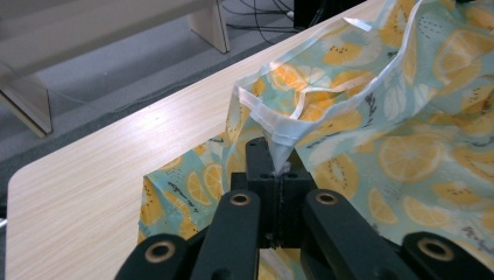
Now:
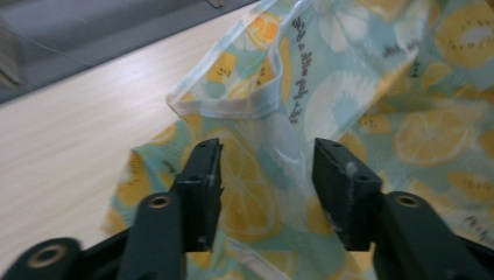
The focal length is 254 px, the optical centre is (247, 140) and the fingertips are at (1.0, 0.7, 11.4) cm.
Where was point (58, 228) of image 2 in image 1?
[100, 251]
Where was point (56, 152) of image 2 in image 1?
[96, 189]
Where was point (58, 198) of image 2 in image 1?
[99, 227]
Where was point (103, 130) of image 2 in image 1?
[133, 168]
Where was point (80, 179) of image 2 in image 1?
[116, 210]
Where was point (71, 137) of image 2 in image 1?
[107, 175]
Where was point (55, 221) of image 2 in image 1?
[96, 246]
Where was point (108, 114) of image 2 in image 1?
[137, 155]
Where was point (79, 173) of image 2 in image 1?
[115, 205]
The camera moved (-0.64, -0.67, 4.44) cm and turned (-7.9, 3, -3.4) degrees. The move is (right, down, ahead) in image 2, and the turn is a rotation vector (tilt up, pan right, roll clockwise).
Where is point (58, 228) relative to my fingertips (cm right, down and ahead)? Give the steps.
Same point in image 1: (100, 251)
Lens distortion: small
Corrected for the turn = (100, 251) rotated by (7.9, -3, 3.4) degrees = (84, 205)
Shift in x = 84 - 58 = 26 px
Pixels from centre = 84 - 247 = -163 px
Depth = (focal length * move right - pixels from centre * move ahead) / shift = (254 * (-0.64) - (-163) * 4.44) / 26 = (-162.56 - (-723.72)) / 26 = 561.16 / 26 = 21.6 cm
Right of the camera: about -16.2 cm
Down from the camera: about 7.6 cm
Offset = (right, down, depth) - fingertips = (-16.2, 7.6, 21.6) - (1.0, 0.7, 11.4) = (-17.2, 6.9, 10.2) cm
Between the fingers? no
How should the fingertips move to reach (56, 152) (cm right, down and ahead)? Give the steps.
Same point in image 1: (96, 189)
Lens distortion: small
Corrected for the turn = (96, 189) rotated by (7.9, -3, 3.4) degrees = (78, 145)
Shift in x = 78 - 56 = 22 px
Pixels from centre = 78 - 247 = -169 px
Depth = (focal length * move right - pixels from centre * move ahead) / shift = (254 * (-0.64) - (-169) * 4.44) / 22 = (-162.56 - (-750.36)) / 22 = 587.8 / 22 = 26.7 cm
Right of the camera: about -20.3 cm
Down from the camera: about 1.3 cm
Offset = (right, down, depth) - fingertips = (-20.3, 1.3, 26.7) - (1.0, 0.7, 11.4) = (-21.3, 0.6, 15.3) cm
Between the fingers? no
